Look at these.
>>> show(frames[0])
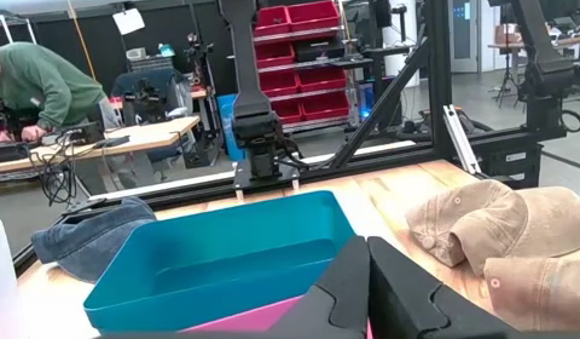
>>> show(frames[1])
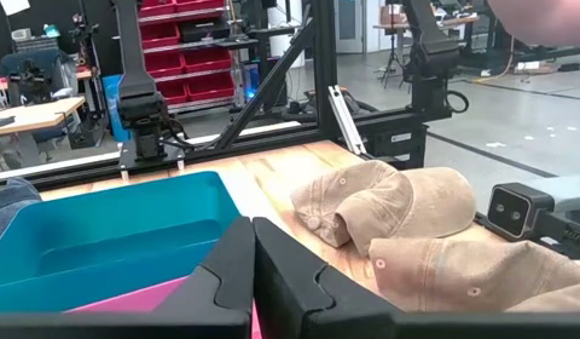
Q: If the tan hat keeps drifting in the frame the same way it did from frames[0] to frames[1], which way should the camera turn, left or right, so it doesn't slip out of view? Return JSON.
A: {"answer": "left"}
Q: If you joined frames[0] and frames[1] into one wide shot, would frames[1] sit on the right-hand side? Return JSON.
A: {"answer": "yes"}
